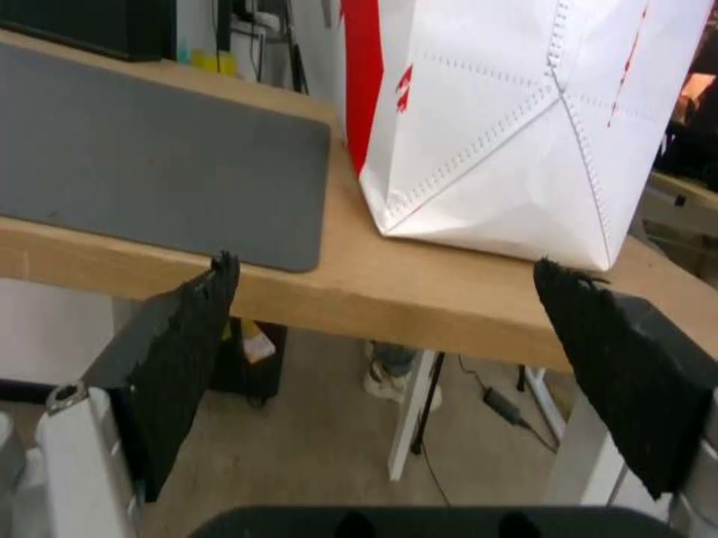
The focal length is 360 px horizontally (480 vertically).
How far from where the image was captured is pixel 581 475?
363mm

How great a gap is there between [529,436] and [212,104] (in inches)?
52.71

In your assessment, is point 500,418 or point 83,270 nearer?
point 83,270

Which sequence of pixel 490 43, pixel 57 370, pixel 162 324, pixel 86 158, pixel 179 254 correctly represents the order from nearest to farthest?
pixel 162 324 → pixel 179 254 → pixel 490 43 → pixel 86 158 → pixel 57 370

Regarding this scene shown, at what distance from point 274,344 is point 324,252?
3.480 feet

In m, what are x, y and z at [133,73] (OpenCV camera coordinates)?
(-0.345, -0.220, 0.547)

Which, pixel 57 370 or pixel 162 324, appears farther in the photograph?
pixel 57 370

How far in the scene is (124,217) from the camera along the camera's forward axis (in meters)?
0.211

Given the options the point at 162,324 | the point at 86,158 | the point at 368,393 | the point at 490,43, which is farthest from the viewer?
the point at 368,393

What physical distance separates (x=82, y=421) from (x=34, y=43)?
2.348 feet

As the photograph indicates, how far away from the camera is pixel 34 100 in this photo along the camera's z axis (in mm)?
335

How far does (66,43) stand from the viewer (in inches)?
23.18

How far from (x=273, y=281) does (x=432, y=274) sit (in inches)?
3.92

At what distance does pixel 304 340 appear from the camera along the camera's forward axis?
1.426m

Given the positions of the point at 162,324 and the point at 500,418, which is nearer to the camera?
the point at 162,324

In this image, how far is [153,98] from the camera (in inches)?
17.16

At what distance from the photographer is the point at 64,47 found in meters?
0.586

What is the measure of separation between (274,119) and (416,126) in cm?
31.0

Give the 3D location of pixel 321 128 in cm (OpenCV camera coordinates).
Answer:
(-5.4, -15.0, 52.2)

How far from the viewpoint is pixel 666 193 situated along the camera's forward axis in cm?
102.0

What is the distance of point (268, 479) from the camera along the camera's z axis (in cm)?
97.5

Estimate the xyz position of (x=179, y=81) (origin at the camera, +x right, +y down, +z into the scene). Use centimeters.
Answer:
(-29.4, -22.6, 58.6)

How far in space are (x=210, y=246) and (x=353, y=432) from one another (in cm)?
104.1
